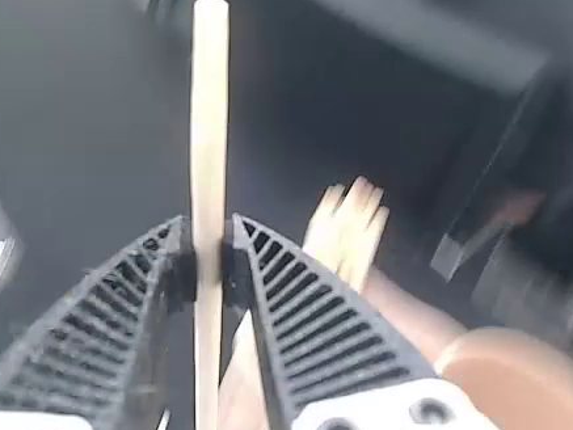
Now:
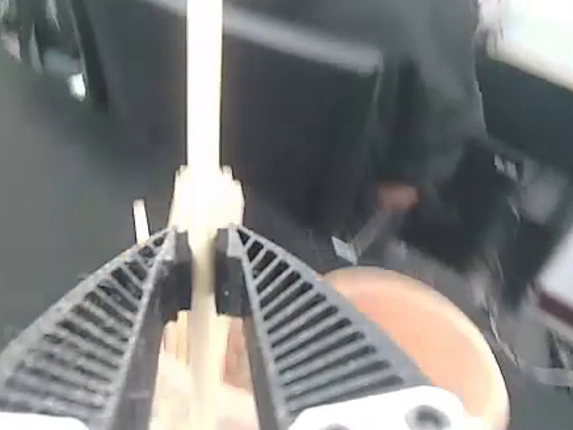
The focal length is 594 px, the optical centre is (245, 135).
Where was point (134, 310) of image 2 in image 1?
on the gripper
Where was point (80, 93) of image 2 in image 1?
hidden
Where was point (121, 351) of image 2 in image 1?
on the gripper
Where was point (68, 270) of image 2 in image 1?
hidden
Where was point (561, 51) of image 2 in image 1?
out of view
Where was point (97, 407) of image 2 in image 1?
on the gripper
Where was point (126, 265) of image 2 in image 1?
on the gripper
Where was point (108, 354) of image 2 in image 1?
on the gripper
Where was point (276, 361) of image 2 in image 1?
on the gripper
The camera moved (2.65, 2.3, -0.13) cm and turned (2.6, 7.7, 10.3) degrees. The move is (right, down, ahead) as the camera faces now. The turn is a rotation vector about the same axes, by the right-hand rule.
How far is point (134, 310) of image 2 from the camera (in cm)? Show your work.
In image 1: it moves with the camera, so can't triangulate
Estimated depth ~ 10.4 cm
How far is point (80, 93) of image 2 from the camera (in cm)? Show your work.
In image 1: hidden, so can't triangulate
Estimated depth ~ 64.3 cm
